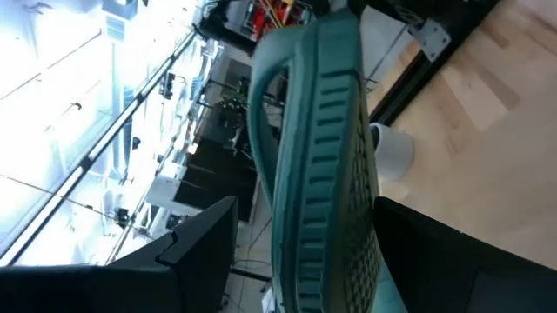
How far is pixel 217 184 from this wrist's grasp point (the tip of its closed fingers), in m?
5.14

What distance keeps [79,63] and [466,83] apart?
12.334 feet

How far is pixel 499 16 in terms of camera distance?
46.4 centimetres

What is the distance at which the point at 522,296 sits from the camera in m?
0.05

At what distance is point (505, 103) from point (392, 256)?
434mm

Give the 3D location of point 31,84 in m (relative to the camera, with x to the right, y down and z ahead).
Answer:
(-2.273, -0.687, 2.547)

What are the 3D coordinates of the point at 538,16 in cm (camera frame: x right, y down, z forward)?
(36.6, -20.4, 39.8)

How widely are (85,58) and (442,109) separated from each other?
3.78 m

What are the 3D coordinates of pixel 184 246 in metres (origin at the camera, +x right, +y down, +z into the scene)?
(-0.023, 0.020, 0.066)

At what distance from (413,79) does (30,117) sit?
3.35 m

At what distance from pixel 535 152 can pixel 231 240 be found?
0.34 meters

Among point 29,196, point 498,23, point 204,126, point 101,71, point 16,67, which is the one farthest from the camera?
point 204,126

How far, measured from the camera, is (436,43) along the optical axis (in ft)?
1.81

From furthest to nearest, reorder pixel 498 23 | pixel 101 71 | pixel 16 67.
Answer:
pixel 101 71 > pixel 16 67 > pixel 498 23

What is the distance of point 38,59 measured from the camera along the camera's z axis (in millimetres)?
2543

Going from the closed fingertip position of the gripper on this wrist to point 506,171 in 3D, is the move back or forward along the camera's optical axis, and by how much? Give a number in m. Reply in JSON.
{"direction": "forward", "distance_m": 0.203}

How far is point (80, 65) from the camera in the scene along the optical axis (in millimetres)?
3094

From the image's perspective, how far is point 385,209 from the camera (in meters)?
0.10

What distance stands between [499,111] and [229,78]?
16.474 ft

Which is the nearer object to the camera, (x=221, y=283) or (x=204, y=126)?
(x=221, y=283)

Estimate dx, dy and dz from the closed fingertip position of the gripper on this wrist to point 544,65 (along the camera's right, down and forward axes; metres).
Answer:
(0.334, -0.142, 0.256)

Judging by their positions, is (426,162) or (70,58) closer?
(426,162)

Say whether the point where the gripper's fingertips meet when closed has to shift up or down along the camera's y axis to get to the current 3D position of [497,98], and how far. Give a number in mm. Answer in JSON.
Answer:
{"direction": "up", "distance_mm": 110}

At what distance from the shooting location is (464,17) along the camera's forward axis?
0.49 metres

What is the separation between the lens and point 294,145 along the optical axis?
7.4cm

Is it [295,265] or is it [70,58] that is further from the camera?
[70,58]

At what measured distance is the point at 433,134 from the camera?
1.705ft
